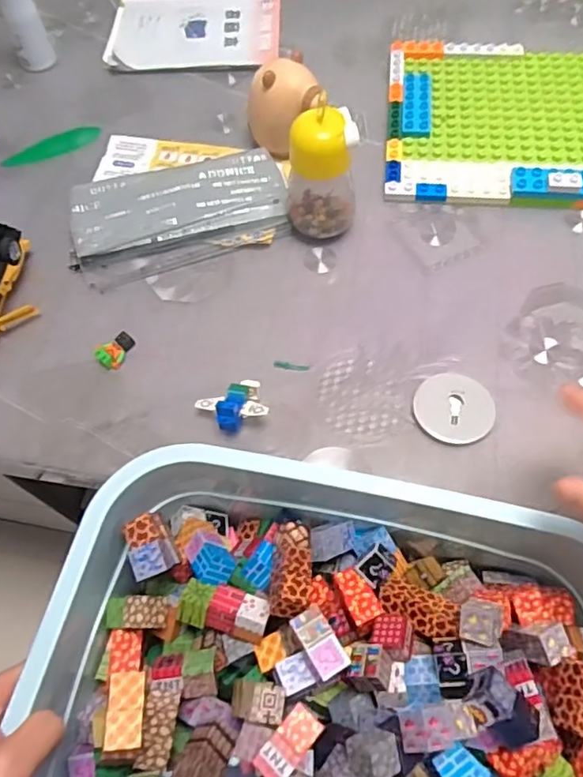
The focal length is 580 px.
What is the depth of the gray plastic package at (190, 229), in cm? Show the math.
Edges: (71, 240), (286, 192)
Physical span ≈ 22.2 cm
Apparent span = √((286 - 71)² + (240 - 192)²) = 220 px
Depth = focal length × physical span / apparent span = 580 × 22.2 / 220 = 58.5 cm
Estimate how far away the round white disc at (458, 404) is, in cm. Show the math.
Edges: (411, 408), (496, 408)
Physical span ≈ 7.2 cm
Apparent span = 496 - 411 = 85 px
Depth = focal length × physical span / apparent span = 580 × 7.2 / 85 = 49.1 cm
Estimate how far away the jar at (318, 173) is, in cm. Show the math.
Edges: (324, 105), (320, 240)
Physical span ≈ 12.8 cm
Apparent span = √((324 - 320)² + (240 - 105)²) = 135 px
Depth = focal length × physical span / apparent span = 580 × 12.8 / 135 = 55.0 cm
